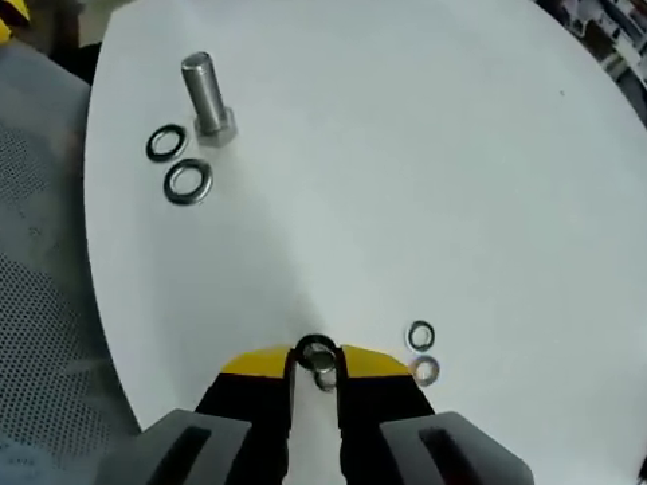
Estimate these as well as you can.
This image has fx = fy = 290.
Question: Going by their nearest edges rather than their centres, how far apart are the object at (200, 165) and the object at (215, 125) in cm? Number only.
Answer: 1.1

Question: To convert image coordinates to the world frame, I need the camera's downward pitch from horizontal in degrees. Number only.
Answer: 71

